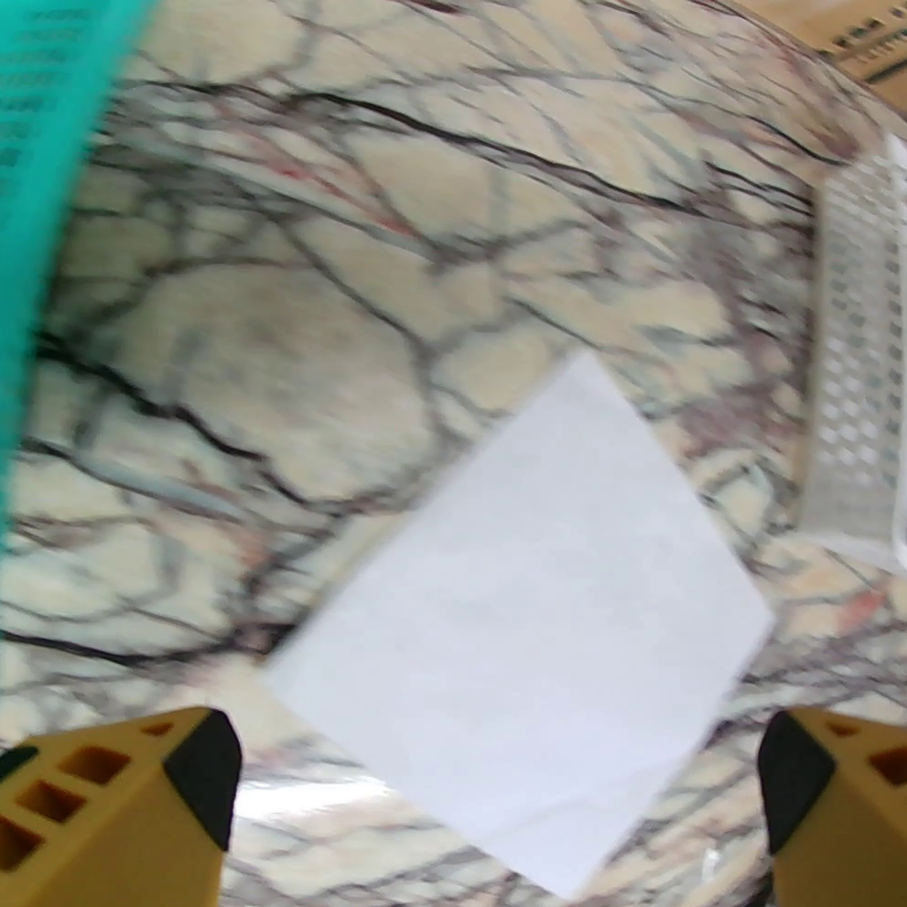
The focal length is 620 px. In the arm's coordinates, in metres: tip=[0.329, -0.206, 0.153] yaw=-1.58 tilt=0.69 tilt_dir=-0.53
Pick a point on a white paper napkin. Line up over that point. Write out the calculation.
White paper napkin: pixel (537, 652)
Spot straight below the gripper: (328, 610)
Error right in the image: about 0.090 m
Error up in the image: about -0.022 m
Image right, in the arm's axes = (cos(yaw), sin(yaw)) = (cos(-1.58), sin(-1.58)) = (-0.009, -1.000)
Image up, in the arm's axes = (-sin(yaw), cos(yaw)) = (1.000, -0.009)
Move = error right * image right + error up * image up = 0.090 * (-0.009, -1.000) + (-0.022) * (1.000, -0.009) = (-0.023, -0.090) m
New position = tip + move = (0.329, -0.206) + (-0.023, -0.090) = (0.306, -0.296) m
Distance to move = sqrt((-0.023)^2 + (-0.090)^2) = 0.093 m
Lined up to begin with (within 0.02 m)? 0.093 >= 0.02, so no
